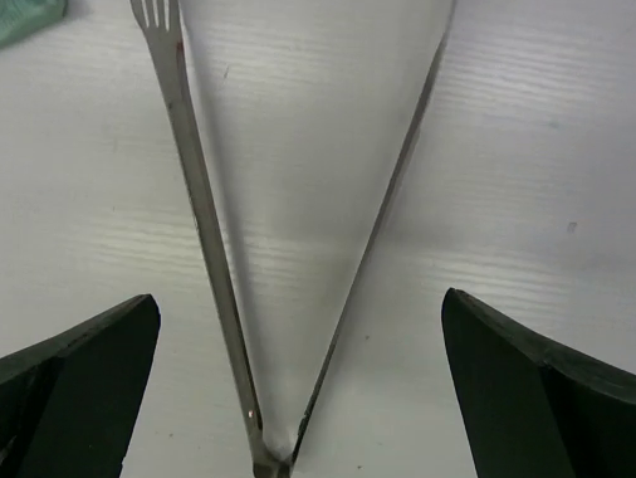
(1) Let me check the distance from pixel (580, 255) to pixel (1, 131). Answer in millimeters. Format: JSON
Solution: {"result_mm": 274}
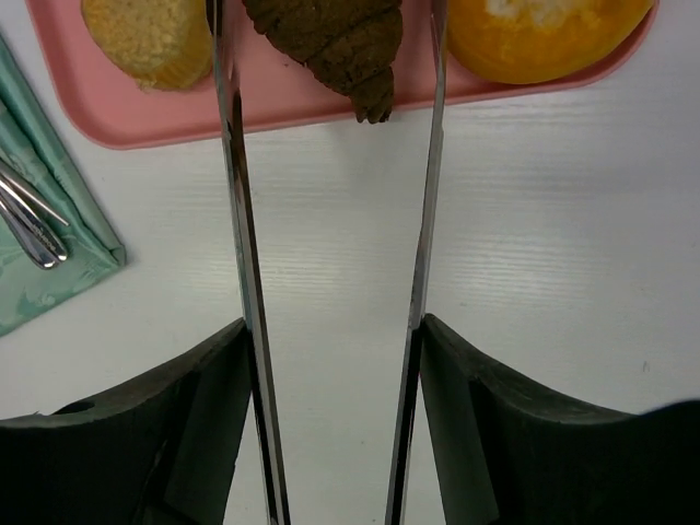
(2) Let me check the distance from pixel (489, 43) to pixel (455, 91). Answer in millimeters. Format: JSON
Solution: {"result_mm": 39}
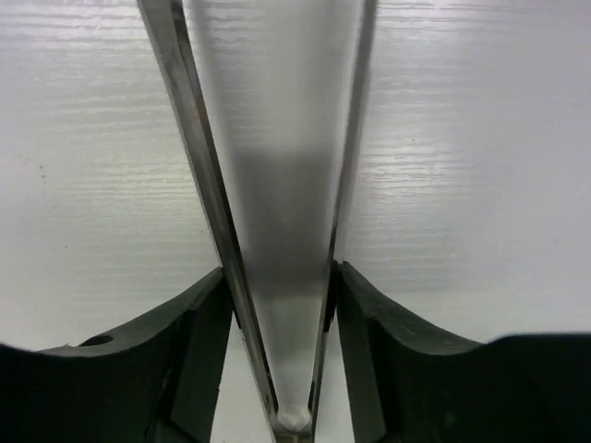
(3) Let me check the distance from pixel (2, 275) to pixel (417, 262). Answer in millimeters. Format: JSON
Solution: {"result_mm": 169}
